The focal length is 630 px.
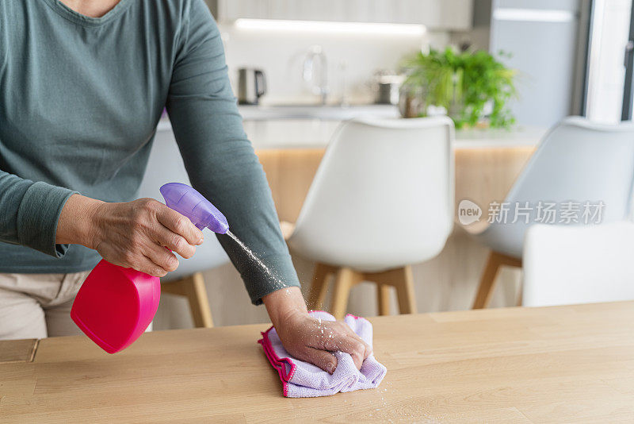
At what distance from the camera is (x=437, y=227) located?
5.75 feet

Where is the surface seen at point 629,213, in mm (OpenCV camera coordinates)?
(956, 4, 1916)

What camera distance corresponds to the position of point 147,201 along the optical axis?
0.64m

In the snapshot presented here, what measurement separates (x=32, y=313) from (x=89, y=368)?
295mm

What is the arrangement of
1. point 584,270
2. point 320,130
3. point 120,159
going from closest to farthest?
1. point 120,159
2. point 584,270
3. point 320,130

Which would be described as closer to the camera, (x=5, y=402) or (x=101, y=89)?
(x=5, y=402)

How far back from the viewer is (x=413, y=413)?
2.18 feet

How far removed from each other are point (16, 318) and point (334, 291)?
3.08ft

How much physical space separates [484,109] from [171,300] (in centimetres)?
138

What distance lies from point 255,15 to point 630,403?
12.0 ft

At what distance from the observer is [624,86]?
13.0ft

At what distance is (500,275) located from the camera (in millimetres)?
2215

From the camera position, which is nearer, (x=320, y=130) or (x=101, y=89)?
(x=101, y=89)

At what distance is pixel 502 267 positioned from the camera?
2.09 meters

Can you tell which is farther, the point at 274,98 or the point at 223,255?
the point at 274,98

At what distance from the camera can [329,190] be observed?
1651 millimetres

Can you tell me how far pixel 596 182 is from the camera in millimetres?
1831

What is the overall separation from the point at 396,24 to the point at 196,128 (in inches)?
142

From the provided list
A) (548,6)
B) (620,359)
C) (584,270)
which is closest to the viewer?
(620,359)

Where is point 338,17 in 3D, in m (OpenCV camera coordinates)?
(0.14, -1.28, 4.14)

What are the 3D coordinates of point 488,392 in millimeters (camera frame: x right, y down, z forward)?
(197, 207, 718)

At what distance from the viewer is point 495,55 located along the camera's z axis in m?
4.07

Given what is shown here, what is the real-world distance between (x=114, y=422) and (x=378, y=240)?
1120mm
